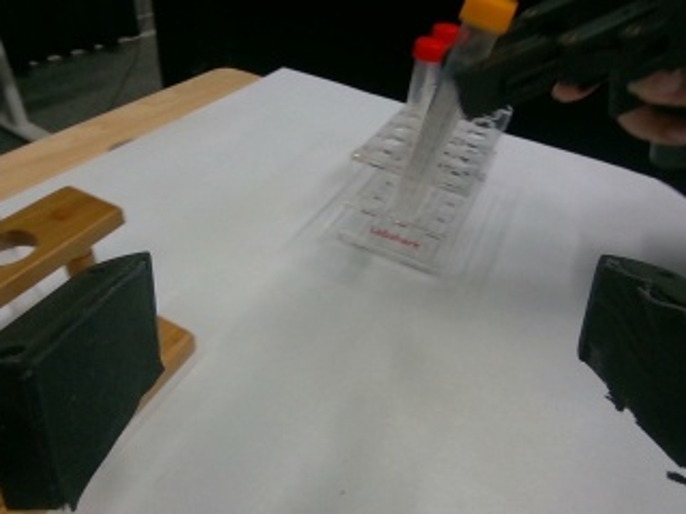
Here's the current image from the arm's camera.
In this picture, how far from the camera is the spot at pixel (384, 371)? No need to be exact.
27 cm

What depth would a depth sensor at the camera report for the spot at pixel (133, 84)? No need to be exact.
200 cm

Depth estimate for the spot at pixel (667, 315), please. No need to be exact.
7 cm

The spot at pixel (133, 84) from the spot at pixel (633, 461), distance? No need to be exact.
223 cm

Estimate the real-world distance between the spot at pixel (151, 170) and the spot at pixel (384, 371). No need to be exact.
27 cm

